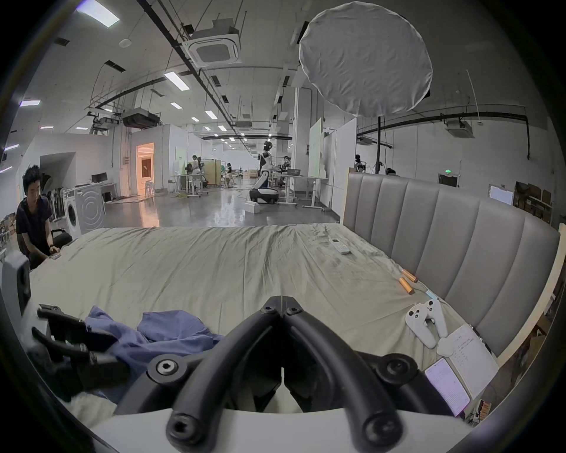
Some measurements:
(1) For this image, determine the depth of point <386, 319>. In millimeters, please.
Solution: Approximately 336 mm
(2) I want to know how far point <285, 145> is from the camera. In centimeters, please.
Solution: Approximately 667 cm
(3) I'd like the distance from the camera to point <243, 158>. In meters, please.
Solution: Approximately 6.50 m
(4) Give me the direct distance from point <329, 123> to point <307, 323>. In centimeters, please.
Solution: Approximately 742 cm
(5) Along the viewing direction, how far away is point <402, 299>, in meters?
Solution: Approximately 0.40 m
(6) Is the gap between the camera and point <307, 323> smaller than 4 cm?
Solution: No
